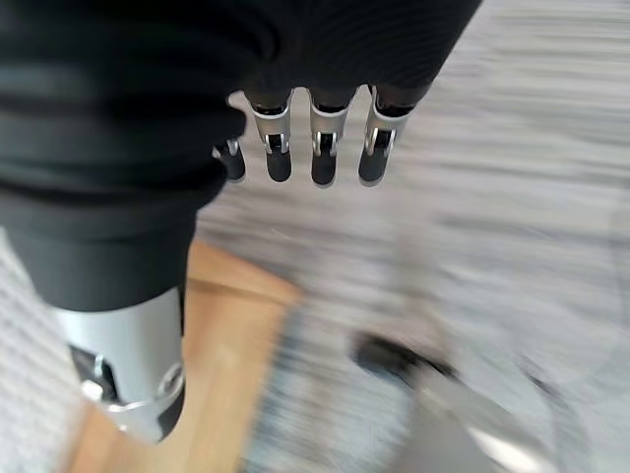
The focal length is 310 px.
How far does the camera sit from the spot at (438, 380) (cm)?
Roughly 50.3cm.

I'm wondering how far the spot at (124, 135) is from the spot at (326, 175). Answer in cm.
Roughly 17.5cm.

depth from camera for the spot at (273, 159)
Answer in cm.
Roughly 19.4cm.

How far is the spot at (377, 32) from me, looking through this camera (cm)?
Roughly 6.7cm.

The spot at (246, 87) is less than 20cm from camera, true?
Yes.

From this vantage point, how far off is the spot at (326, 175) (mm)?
Roughly 210mm.

